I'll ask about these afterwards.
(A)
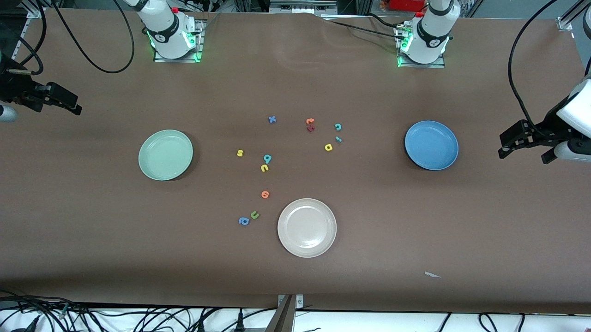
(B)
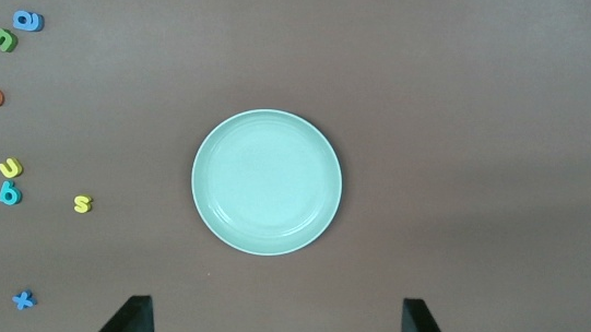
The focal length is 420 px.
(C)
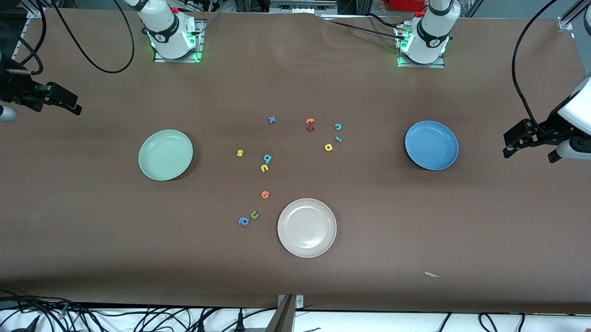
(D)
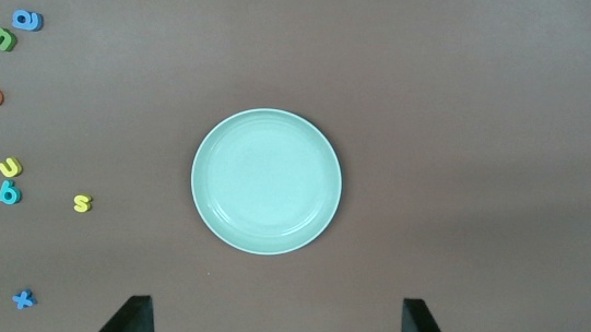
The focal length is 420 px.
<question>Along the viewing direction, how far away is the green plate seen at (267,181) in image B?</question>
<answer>22.8 inches</answer>
